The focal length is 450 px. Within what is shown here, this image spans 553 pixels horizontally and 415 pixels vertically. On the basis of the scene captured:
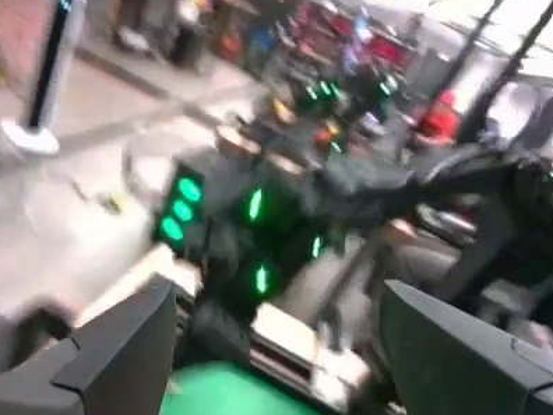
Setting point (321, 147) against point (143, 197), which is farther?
point (143, 197)

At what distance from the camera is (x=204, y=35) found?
17.892ft

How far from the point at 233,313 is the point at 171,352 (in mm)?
308

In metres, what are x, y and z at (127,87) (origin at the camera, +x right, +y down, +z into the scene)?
(-1.449, -1.163, 4.332)

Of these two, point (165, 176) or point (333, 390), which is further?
point (165, 176)

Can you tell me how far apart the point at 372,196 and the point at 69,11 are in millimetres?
2552

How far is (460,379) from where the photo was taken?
0.075 meters

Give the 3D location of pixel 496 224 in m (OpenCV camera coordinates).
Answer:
(0.249, 0.020, 0.535)

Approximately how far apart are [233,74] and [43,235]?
4074mm

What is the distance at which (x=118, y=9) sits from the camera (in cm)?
510.7

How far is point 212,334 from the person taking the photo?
0.363 m

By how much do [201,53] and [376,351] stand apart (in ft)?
17.829

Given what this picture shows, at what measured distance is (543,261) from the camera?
527 millimetres

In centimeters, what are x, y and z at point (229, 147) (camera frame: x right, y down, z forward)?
(-17.0, -21.2, 161.3)

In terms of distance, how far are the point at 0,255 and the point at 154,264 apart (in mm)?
1387

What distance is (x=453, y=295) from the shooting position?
56.0 centimetres

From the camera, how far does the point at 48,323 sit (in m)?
0.508

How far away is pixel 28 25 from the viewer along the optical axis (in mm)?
4104

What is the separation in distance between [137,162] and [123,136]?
0.404 meters

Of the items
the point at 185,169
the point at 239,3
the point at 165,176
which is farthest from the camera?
the point at 239,3

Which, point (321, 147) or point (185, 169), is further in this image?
point (185, 169)

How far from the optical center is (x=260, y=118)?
1948 millimetres

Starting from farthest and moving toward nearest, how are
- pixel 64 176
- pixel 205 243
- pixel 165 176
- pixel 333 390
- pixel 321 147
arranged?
pixel 165 176 > pixel 64 176 > pixel 321 147 > pixel 333 390 > pixel 205 243
